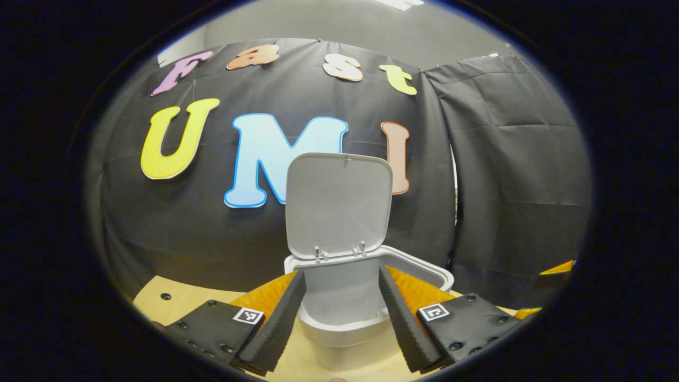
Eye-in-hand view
Answer this for the image: point 409,162 closer to the camera than point 305,114? Return a boolean.
Answer:
False
Can you tell how far point 239,179 is from the camera?
Answer:
18.0 inches
What's the range from the camera to point 403,215?
Answer:
28.0 inches
